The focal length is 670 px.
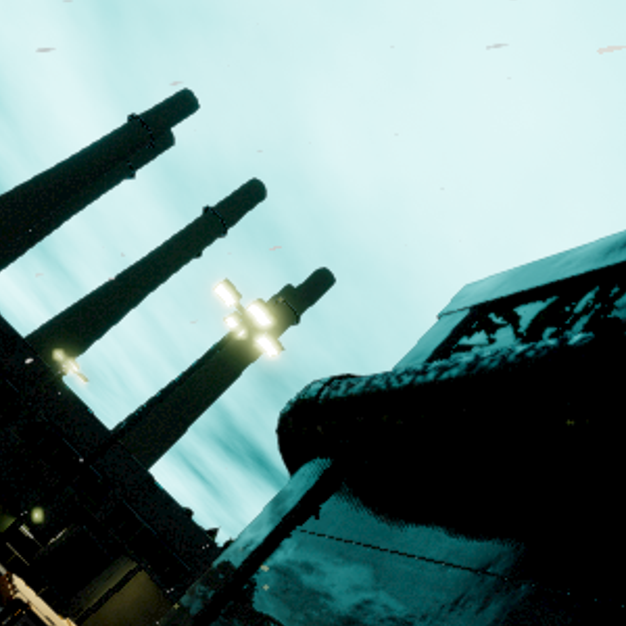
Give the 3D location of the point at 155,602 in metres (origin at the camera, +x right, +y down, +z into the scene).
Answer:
(-4.82, 9.01, 20.15)

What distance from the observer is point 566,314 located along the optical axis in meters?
9.28

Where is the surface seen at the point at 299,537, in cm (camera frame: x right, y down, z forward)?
(-16, 314, 900)

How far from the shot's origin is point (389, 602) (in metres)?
6.39

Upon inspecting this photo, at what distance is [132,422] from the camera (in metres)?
16.1

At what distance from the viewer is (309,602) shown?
738 cm

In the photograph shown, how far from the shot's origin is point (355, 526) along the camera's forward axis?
8171 mm

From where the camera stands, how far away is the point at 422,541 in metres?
6.90

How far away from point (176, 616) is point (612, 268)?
770 cm

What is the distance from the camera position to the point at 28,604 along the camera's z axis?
38.8ft

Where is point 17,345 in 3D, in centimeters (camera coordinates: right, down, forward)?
(-1966, 242, 4561)

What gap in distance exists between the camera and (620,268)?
904cm

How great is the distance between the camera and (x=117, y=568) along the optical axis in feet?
69.6
